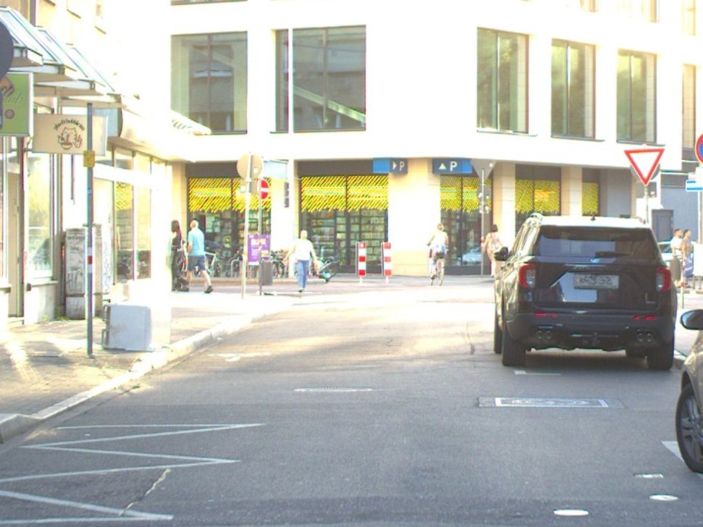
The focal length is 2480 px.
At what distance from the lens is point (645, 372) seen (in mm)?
26947

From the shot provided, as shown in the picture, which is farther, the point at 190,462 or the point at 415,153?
the point at 415,153

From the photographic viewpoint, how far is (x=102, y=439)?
18.8 meters

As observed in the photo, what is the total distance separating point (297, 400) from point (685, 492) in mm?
8317

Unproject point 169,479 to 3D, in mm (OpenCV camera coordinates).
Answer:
(-1149, 1353, 15681)

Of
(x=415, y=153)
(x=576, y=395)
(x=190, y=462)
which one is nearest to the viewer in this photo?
(x=190, y=462)

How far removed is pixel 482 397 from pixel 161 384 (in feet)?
13.8

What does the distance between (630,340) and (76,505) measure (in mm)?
14379

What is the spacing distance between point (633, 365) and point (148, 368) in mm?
5531

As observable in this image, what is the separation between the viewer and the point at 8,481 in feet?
51.1

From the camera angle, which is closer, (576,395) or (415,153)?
(576,395)

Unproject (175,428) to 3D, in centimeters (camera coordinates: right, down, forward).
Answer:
(-138, 129, 1947)

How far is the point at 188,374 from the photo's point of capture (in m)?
26.9

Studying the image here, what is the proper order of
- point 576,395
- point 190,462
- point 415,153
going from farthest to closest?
point 415,153
point 576,395
point 190,462

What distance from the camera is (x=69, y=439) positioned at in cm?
1899

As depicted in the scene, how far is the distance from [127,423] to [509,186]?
197ft

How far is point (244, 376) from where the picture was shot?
26799mm

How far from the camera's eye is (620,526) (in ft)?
43.0

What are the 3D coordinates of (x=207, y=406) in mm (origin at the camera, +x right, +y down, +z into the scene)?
(-1280, 1259, 22094)

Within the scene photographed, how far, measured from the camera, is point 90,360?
28.4 m

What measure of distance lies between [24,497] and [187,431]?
4834 millimetres

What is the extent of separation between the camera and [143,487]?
15152 mm
